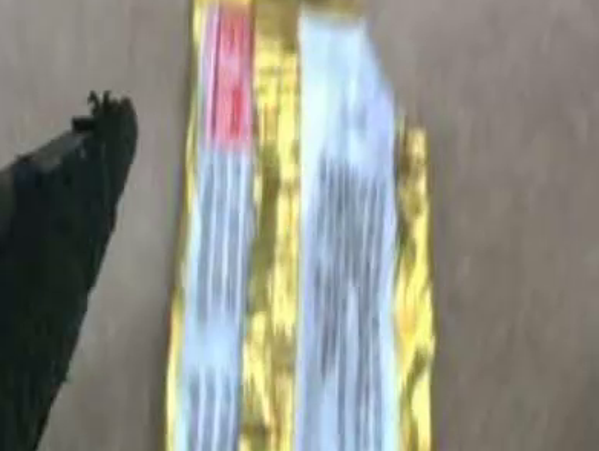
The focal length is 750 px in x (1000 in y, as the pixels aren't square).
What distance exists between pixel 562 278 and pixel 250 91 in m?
0.110

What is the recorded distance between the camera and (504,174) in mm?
235

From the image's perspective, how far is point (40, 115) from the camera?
0.194 m

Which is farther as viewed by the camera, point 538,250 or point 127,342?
point 538,250

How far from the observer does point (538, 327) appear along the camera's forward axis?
0.749ft

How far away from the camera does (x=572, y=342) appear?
23.1 cm

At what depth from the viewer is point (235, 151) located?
20.5 cm

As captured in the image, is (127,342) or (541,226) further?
(541,226)

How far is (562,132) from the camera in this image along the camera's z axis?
247 millimetres

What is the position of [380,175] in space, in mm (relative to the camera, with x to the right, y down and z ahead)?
(24, -11, 217)

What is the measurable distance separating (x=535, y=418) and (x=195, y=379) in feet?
0.335

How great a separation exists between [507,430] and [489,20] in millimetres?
102

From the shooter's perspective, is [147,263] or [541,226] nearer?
[147,263]

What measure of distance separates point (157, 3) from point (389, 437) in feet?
0.360

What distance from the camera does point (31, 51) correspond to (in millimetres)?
196

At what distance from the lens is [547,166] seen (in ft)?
0.793

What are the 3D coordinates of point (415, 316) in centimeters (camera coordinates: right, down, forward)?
(3.4, 1.9, 21.3)

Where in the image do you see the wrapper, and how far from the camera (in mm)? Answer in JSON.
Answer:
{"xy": [299, 296], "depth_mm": 201}
